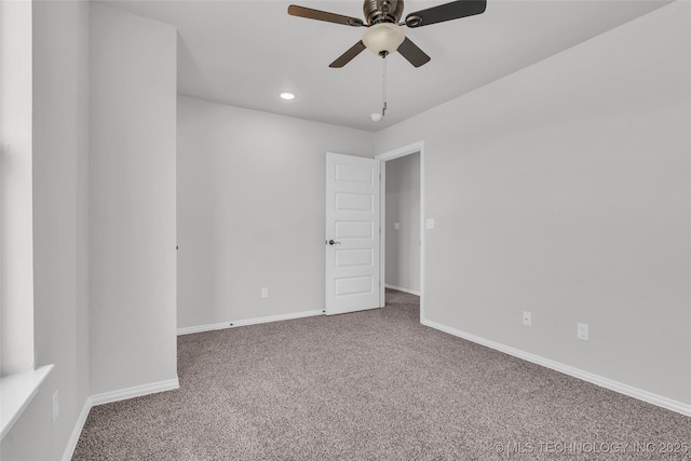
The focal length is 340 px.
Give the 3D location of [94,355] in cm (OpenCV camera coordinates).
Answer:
(-158, 79, 215)

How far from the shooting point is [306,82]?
3258 mm

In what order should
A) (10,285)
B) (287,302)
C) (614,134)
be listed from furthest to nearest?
(287,302) → (614,134) → (10,285)

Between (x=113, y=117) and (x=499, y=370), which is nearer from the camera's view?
(x=113, y=117)

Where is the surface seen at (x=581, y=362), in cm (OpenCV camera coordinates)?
(177, 99, 257)

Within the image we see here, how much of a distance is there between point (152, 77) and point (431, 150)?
9.27 feet

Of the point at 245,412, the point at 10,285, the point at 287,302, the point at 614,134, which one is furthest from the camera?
the point at 287,302

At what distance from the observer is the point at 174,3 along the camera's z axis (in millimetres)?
2164

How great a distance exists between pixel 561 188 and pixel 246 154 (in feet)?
10.4

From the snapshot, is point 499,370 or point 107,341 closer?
point 107,341

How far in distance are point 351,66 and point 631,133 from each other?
2.13 m

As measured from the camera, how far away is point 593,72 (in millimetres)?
2525

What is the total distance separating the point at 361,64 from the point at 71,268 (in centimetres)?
250

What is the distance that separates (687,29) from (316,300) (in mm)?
3985

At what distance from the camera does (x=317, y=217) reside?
4422mm

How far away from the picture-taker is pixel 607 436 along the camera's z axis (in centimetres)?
182

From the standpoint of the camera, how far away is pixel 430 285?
3.95 meters

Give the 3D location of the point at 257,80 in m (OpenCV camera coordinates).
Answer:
(-0.83, -1.41, 3.22)

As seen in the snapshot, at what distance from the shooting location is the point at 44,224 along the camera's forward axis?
131cm

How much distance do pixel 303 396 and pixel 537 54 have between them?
312 centimetres

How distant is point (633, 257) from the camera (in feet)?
7.61

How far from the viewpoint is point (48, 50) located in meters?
1.36
